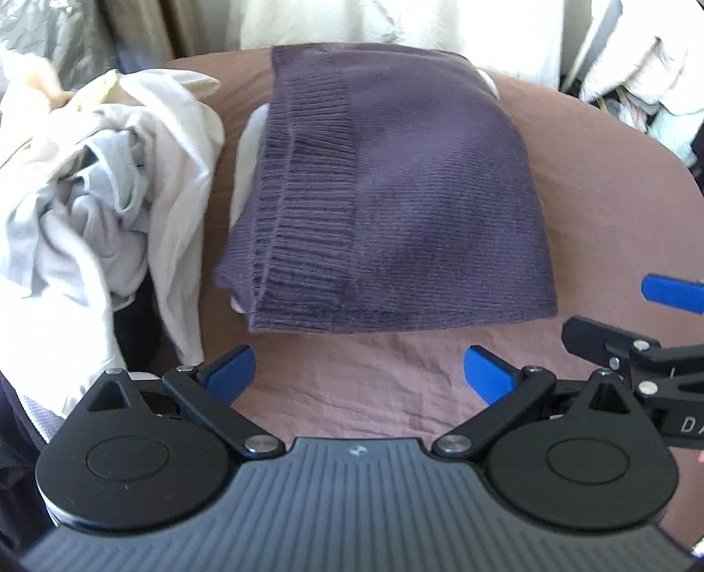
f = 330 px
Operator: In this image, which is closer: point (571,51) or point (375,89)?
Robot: Point (375,89).
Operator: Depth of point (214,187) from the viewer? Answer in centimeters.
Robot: About 36.9 centimeters.
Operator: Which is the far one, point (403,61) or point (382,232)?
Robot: Point (403,61).
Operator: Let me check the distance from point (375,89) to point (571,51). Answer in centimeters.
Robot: About 93.2 centimeters.
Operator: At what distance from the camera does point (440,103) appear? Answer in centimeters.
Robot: About 26.2 centimeters.
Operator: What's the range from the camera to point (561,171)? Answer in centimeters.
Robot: About 47.7 centimeters.
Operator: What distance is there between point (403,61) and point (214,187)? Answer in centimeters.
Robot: About 26.2 centimeters.
